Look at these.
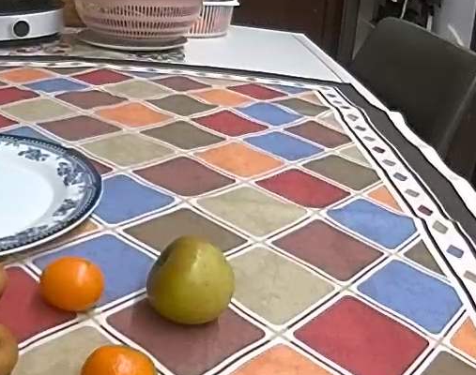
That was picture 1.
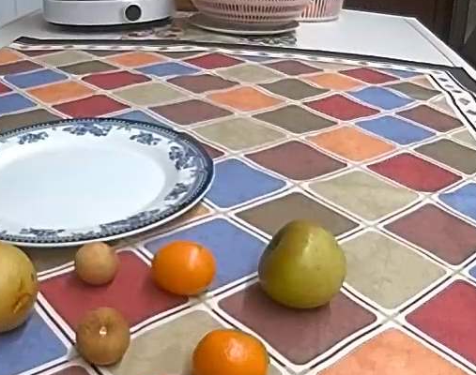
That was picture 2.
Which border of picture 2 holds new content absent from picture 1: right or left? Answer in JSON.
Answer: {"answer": "left"}
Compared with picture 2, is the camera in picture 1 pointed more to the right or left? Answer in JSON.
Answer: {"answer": "right"}
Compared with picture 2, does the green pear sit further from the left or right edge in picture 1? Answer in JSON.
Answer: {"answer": "right"}
